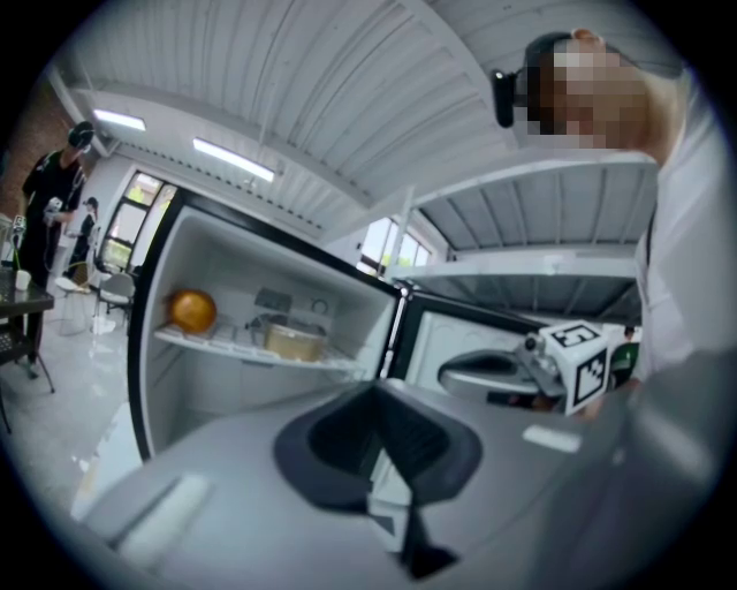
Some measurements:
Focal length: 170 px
> What's the depth to point column 344, row 163?
Roughly 183.2 cm.
> 47 cm — is point column 266, row 229 closer than that to the camera? True or false?
True.
> How far is point column 317, row 338 from where the picture was taken?
Roughly 28.0 cm.
> I'd like the distance from the camera to point column 415, row 378.
Roughly 28.8 cm.
> checking depth order, point column 301, row 242 or point column 499, row 337 nearer the camera?
Point column 301, row 242.
> Point column 430, row 149 — depth?
Roughly 137.2 cm.
